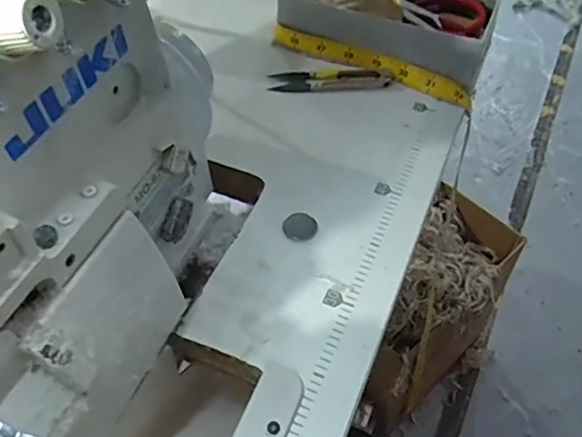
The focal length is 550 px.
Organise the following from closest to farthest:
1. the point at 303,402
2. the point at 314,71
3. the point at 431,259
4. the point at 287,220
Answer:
the point at 303,402 < the point at 287,220 < the point at 314,71 < the point at 431,259

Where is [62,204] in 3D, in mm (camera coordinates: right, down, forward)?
(-100, -6, 241)

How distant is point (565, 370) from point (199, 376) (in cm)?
97.1

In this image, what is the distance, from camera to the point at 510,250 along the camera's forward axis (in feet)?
2.921

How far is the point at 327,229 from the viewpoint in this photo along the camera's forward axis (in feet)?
1.216

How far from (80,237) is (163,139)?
83 millimetres

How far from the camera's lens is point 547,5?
2040 mm

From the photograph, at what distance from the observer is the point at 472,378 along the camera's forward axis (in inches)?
42.28

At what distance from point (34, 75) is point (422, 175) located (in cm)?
26.4

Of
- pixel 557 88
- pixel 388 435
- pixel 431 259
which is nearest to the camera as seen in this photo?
pixel 431 259

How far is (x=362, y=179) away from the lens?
0.400 m

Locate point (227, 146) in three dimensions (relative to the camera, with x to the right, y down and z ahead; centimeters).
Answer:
(-4.8, -5.4, 41.4)

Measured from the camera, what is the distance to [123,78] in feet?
0.859

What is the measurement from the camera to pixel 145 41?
26.8 centimetres

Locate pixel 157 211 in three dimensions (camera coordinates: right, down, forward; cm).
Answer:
(-7.7, -0.4, 31.7)

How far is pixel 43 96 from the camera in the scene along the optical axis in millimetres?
218

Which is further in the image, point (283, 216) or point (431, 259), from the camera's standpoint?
point (431, 259)

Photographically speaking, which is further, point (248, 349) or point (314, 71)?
point (314, 71)

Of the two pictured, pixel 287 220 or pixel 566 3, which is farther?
pixel 566 3

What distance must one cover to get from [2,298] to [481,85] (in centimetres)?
170.9

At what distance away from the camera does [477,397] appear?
105.2 centimetres

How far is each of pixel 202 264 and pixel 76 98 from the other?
0.493ft

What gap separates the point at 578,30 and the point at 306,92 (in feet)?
6.251
